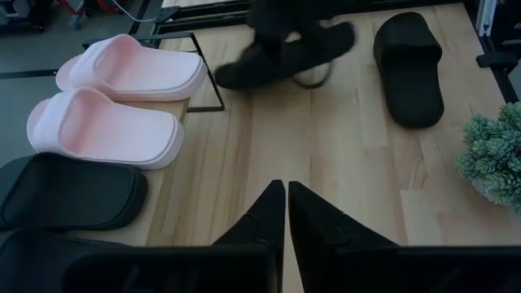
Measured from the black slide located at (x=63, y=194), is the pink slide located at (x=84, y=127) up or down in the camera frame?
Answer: up
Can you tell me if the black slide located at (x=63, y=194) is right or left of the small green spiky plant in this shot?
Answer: left
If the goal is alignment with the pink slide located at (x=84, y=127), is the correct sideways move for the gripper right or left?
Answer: left
